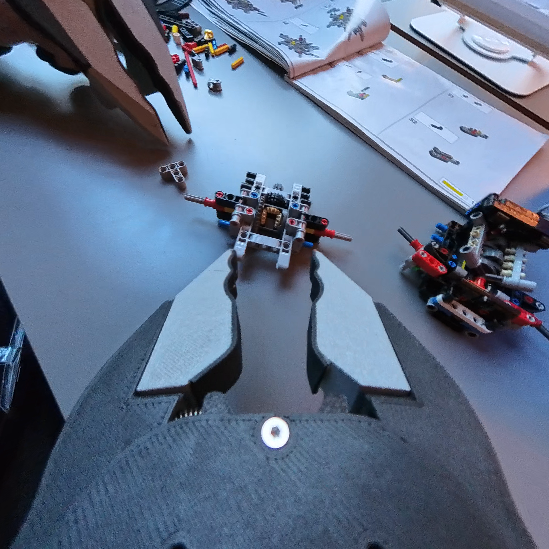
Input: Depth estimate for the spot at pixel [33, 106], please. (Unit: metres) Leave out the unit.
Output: 0.219
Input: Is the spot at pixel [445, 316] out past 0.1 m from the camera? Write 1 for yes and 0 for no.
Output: 1
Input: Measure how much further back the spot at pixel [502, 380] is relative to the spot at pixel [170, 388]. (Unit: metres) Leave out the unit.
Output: 0.104
